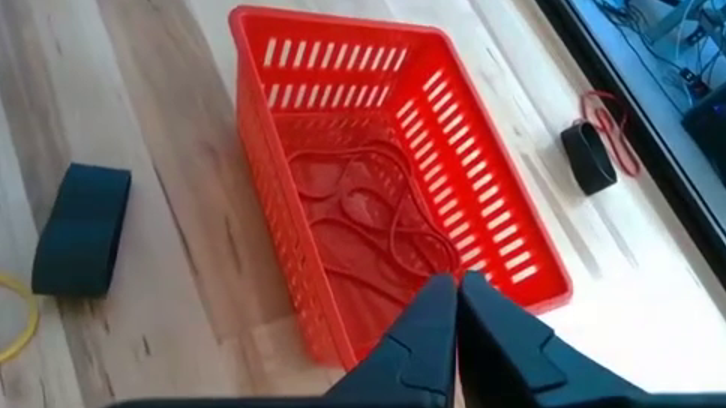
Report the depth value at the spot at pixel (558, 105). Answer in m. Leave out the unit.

0.374

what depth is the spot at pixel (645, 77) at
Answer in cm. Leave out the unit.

247.5

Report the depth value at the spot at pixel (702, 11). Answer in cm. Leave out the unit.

268.4

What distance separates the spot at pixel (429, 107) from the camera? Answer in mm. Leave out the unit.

260

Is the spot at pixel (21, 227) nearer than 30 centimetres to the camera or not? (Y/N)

Y

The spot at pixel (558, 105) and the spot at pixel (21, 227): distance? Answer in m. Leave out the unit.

0.346

